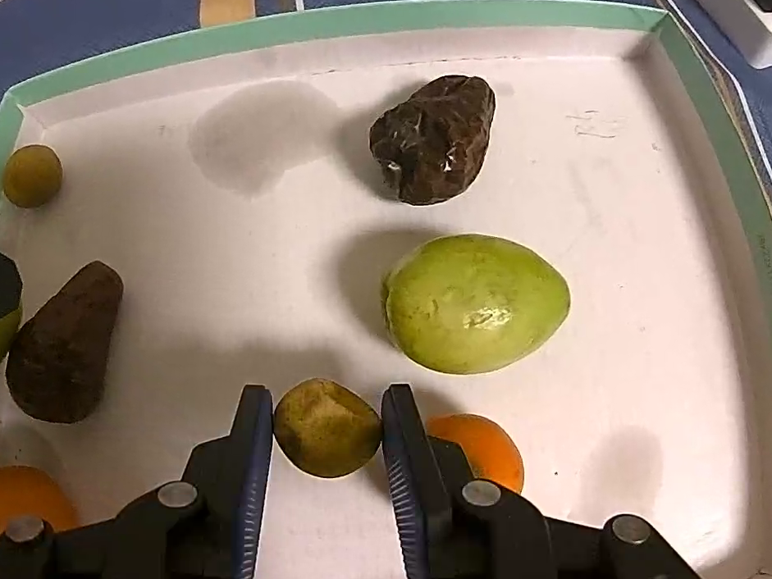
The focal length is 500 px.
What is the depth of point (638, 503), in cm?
12.5
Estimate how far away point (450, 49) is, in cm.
18.3
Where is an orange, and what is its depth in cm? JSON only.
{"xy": [489, 449], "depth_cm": 11.4}
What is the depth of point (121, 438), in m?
0.152
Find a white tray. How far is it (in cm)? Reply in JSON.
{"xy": [221, 179], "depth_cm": 18.0}
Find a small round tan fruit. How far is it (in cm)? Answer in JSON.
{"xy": [325, 426], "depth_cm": 10.9}
